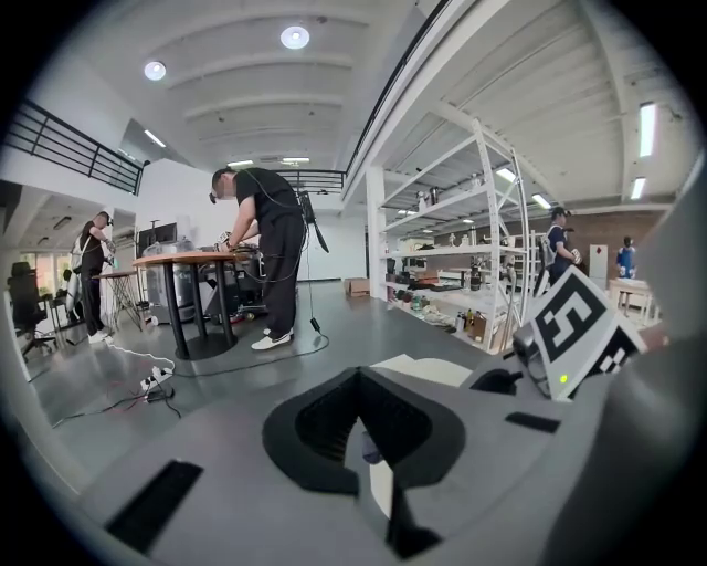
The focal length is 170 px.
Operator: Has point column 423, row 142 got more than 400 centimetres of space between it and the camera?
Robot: Nope
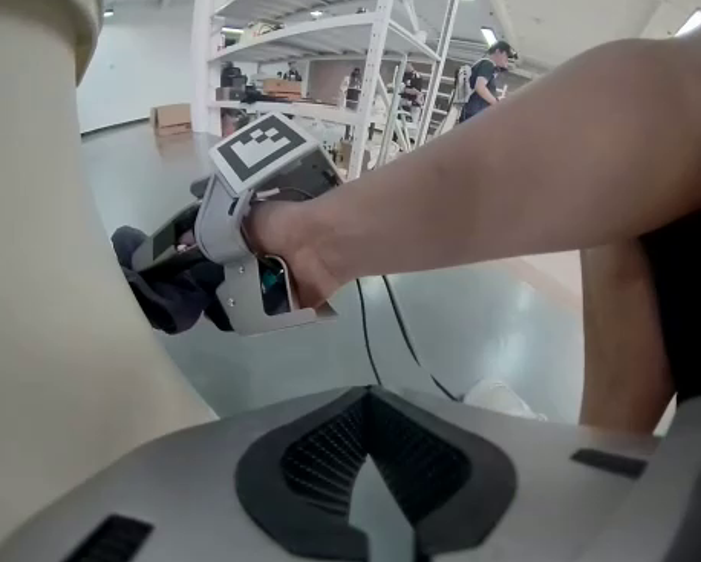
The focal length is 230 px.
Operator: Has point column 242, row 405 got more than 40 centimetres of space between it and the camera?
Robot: Nope
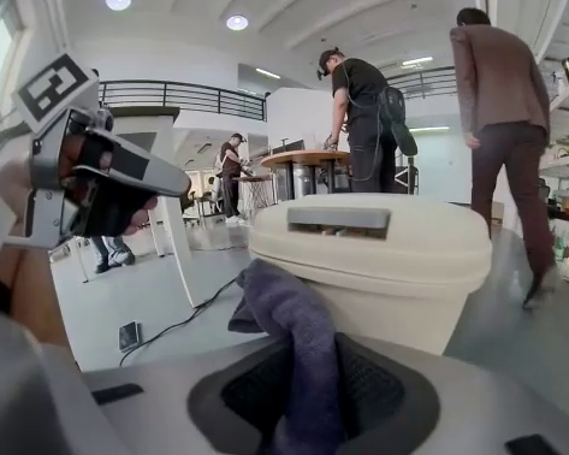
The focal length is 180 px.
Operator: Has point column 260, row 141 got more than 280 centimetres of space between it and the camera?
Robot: Yep
